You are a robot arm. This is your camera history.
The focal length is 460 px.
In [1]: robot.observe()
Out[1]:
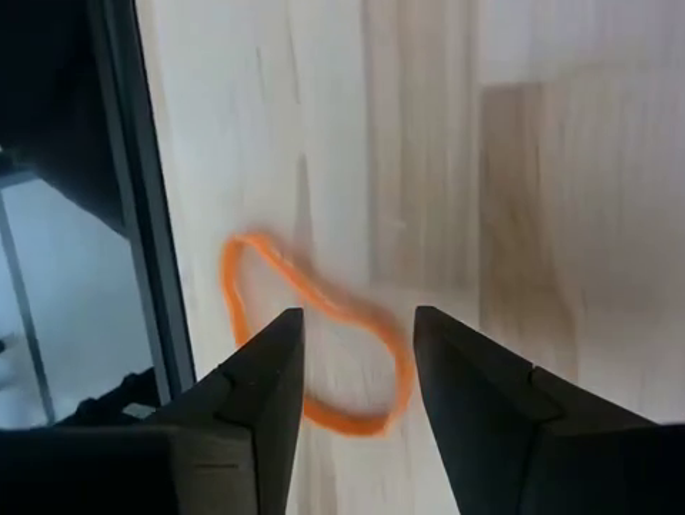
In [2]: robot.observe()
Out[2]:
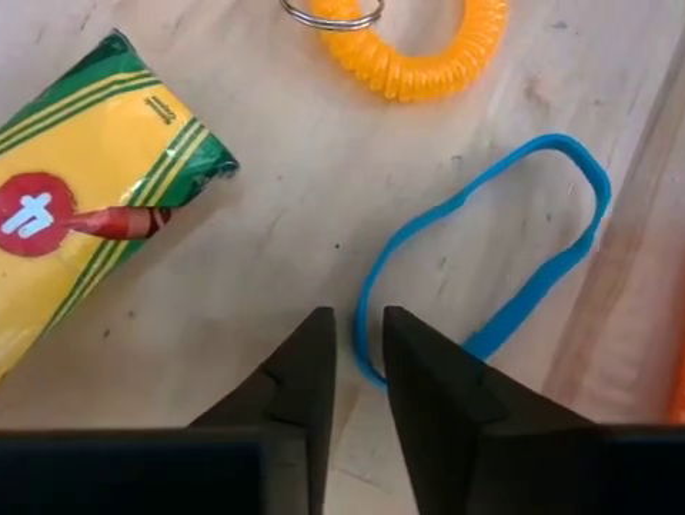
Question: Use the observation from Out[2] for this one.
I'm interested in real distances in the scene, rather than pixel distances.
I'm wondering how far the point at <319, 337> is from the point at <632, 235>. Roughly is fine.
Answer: 10 centimetres

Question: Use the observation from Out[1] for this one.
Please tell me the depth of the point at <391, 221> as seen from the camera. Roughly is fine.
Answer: 12 centimetres

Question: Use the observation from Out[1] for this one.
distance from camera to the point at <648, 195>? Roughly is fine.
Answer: 9 centimetres

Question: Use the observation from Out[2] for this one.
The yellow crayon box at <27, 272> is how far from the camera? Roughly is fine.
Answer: 8 centimetres

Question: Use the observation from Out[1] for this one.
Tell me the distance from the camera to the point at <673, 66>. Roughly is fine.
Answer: 9 centimetres

